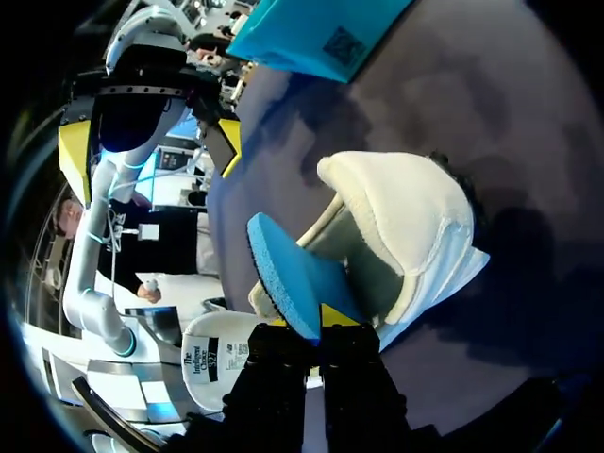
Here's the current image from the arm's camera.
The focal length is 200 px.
Question: Point [213, 322] and point [357, 66]: which is further from the camera? Use a full sentence.
Answer: Given point [213, 322] and point [357, 66], the farther one from the lens is point [357, 66].

Question: I'm trying to figure out how much farther back point [242, 207] is than point [468, 119]. Any idea? Use a full sentence.
Answer: Relative to point [468, 119], point [242, 207] is further back by 0.345 m.

Question: depth of point [220, 124]
Use a full sentence.
Answer: The distance between the camera and point [220, 124] comes out to 0.107 m.

Question: How far away does point [258, 184] sit from the point where this was shot? Use a full sentence.
Answer: The distance between the camera and point [258, 184] comes out to 0.384 m.

Question: How far is point [202, 198] from where the picture was taken? Use a full sentence.
Answer: In camera coordinates, point [202, 198] has a depth of 3.146 m.

